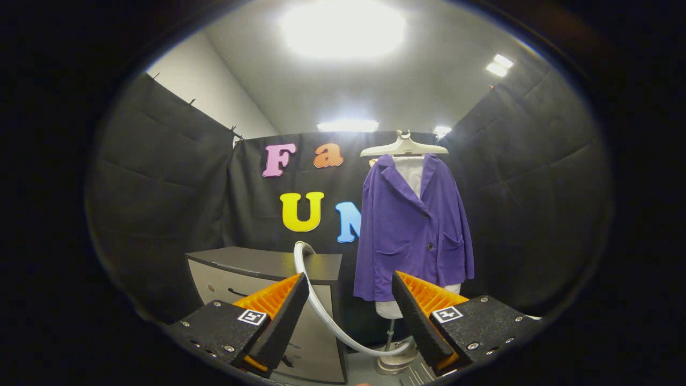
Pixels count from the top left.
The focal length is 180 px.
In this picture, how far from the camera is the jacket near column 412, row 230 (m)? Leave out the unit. 0.567
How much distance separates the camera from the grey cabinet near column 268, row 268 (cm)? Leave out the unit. 41.6
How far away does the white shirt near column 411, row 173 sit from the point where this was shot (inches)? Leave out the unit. 25.0
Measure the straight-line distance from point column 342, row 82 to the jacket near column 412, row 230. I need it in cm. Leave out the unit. 246.1
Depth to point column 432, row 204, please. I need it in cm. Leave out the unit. 57.8
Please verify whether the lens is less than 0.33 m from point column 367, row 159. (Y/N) N.
